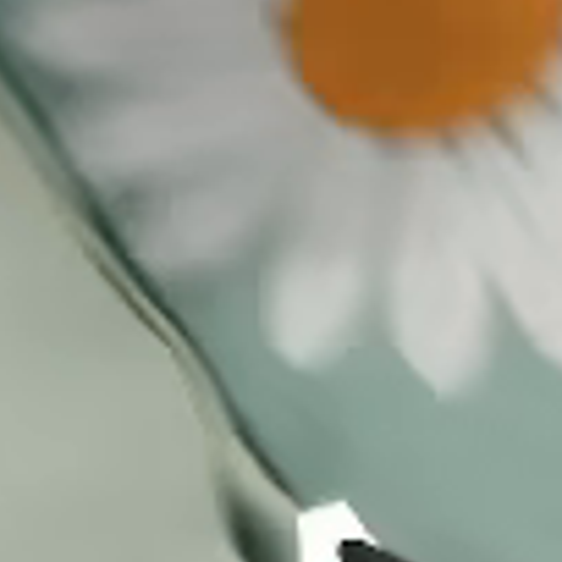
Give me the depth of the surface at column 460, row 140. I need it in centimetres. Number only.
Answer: 19.4
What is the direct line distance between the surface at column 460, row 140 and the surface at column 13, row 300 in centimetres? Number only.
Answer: 8.9
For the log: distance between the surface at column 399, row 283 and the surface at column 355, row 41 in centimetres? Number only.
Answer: 4.1
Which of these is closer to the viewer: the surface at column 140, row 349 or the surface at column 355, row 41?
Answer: surface at column 355, row 41
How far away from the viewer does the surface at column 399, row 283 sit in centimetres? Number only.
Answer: 21.0
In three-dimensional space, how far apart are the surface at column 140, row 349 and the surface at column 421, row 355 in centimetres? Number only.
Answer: 5.1
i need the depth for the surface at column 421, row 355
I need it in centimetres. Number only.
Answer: 21.6
